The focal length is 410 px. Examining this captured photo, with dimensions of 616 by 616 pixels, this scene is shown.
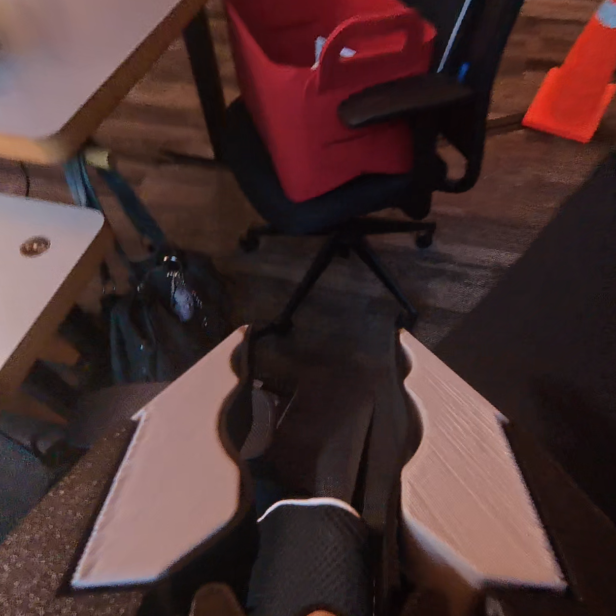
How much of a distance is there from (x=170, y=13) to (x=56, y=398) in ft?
2.579

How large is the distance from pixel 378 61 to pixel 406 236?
855 millimetres

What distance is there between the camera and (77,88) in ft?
1.939

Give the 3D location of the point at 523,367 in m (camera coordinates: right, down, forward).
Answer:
(0.112, 0.032, 0.203)

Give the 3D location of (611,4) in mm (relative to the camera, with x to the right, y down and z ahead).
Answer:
(1036, -1002, 1533)

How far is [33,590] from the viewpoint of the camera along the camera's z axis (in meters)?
0.056

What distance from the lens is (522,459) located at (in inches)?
3.06

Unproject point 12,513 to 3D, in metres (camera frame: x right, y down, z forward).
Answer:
(-0.748, 0.528, 1.000)

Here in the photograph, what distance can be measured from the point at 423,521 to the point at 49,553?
2.42 inches

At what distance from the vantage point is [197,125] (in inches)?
82.04

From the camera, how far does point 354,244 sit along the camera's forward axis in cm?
127.7

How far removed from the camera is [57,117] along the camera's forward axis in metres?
0.549

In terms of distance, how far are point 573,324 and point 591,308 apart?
13 millimetres

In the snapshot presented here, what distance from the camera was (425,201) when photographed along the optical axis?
38.59 inches

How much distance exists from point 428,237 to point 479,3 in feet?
2.371

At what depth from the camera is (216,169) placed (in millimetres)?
1862

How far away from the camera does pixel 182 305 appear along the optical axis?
0.896 meters
